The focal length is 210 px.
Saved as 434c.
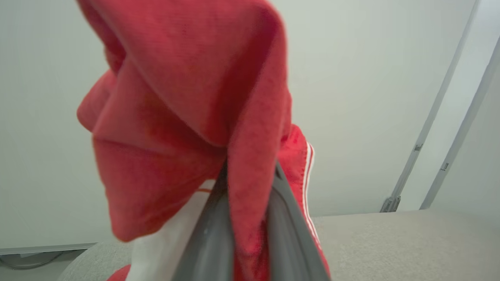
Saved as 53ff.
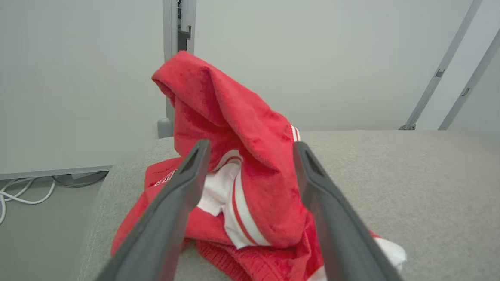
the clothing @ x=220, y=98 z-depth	15.4 cm.
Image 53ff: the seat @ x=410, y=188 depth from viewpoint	29.1 cm.
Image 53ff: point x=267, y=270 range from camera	14.0 cm.
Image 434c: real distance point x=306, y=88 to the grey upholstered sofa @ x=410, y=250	46.7 cm.
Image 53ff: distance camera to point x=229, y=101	15.3 cm.
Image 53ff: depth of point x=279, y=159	14.9 cm.
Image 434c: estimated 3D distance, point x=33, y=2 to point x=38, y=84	15.1 cm.
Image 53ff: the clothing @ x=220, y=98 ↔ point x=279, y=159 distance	6.1 cm.
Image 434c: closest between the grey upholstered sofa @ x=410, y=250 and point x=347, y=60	The grey upholstered sofa @ x=410, y=250.
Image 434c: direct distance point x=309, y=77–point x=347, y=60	15.0 cm.
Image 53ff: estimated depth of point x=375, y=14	65.1 cm.
